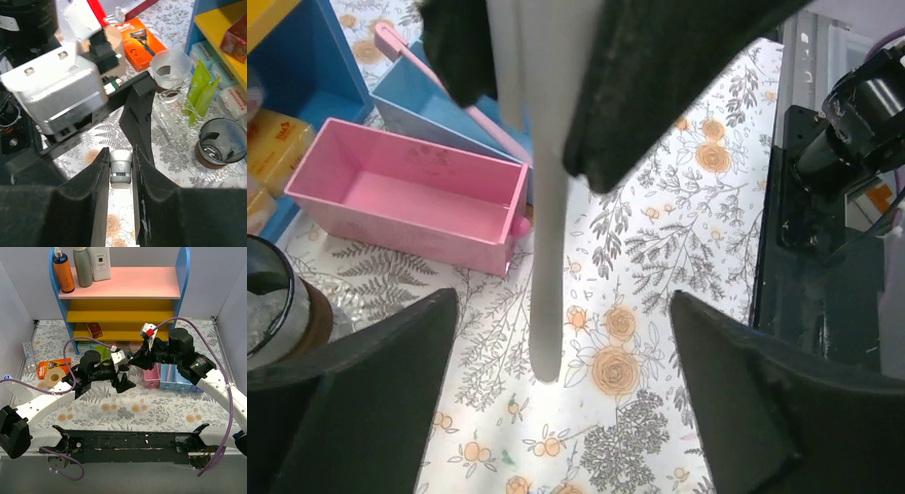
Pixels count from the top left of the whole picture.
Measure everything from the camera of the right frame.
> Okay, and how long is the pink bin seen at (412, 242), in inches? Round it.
Probably 7 inches.
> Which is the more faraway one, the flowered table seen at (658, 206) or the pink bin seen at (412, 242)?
The flowered table is the farther one.
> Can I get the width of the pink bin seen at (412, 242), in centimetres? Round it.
It measures about 10 centimetres.
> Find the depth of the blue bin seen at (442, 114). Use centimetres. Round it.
Roughly 42 centimetres.
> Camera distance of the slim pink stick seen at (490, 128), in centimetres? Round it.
Maybe 38 centimetres.
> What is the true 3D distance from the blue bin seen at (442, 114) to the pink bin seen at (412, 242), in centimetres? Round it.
Roughly 16 centimetres.
